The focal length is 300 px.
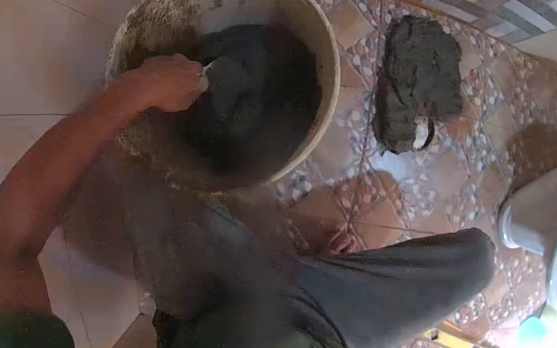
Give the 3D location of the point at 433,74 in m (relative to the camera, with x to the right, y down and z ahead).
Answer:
(0.346, -0.221, 0.574)

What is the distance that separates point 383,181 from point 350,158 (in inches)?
3.72

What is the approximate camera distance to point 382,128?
24.83 inches

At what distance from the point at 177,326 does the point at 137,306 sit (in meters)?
0.43

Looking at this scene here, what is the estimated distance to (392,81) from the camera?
58.0cm

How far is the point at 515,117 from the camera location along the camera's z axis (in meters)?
0.60

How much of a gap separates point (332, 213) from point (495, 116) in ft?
1.63

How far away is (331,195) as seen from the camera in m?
0.66

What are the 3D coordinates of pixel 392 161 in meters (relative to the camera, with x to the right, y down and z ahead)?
(0.258, -0.028, 0.646)

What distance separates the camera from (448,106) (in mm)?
597

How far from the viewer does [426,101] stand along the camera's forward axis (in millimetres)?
586

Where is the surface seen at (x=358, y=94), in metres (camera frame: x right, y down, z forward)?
(0.176, -0.175, 0.627)

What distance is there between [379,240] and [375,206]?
0.269 ft

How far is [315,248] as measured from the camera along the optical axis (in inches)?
26.80

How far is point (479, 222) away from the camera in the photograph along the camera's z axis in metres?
0.64

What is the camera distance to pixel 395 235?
2.174ft
